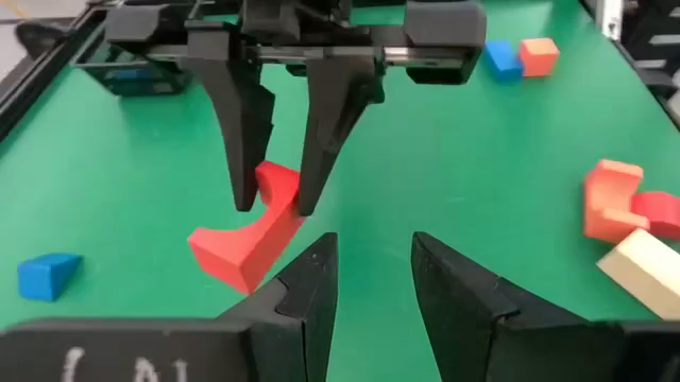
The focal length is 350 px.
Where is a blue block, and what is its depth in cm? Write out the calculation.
Position in the image: (46, 271)
Edges: (49, 254), (49, 300)
Apparent size = 300 - 254 = 46 px
Real size ≈ 3.8 cm
Depth = focal length × real size / apparent size = 350 × 3.8 / 46 = 28.9 cm
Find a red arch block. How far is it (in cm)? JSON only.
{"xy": [237, 254], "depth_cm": 15.1}
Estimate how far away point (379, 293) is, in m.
0.258
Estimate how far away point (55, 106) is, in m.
0.416
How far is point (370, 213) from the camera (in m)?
0.299
